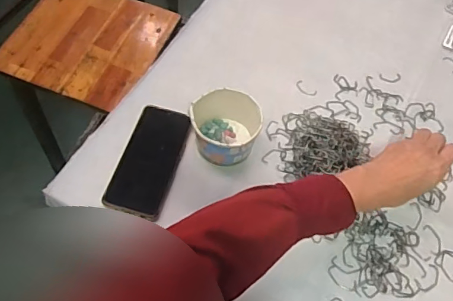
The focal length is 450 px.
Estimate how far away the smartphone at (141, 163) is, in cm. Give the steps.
Edge pixels: (172, 110), (128, 213)
Actual size parallel to the image plane ~ 15.7 cm
Size in the image = sqrt((172 - 128)**2 + (213 - 110)**2) = 112 px
Distance = focal length * actual size / size in the image = 450 * 15.7 / 112 = 63.1 cm
